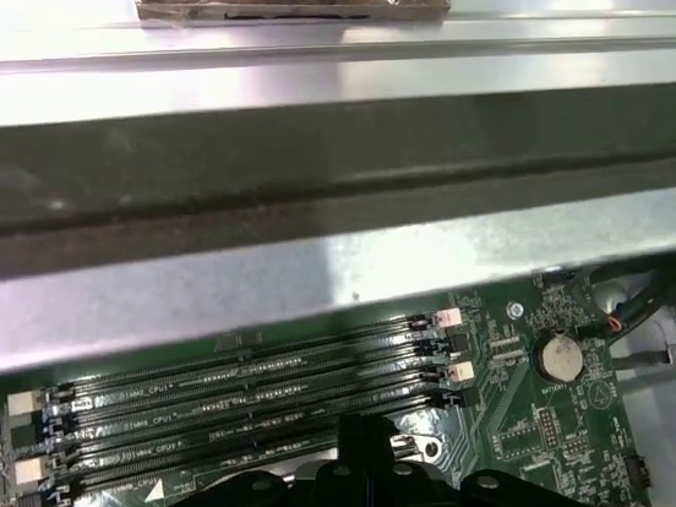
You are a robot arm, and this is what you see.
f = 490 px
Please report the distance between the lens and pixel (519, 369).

20.9 centimetres

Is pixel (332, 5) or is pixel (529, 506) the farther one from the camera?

pixel (332, 5)

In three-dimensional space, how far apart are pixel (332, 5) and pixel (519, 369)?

19.3 centimetres

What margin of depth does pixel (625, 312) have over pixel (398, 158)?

19.3 centimetres

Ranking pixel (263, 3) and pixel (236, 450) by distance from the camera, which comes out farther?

pixel (263, 3)

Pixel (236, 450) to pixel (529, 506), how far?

11.2 centimetres

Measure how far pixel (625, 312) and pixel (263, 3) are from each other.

23.0 centimetres

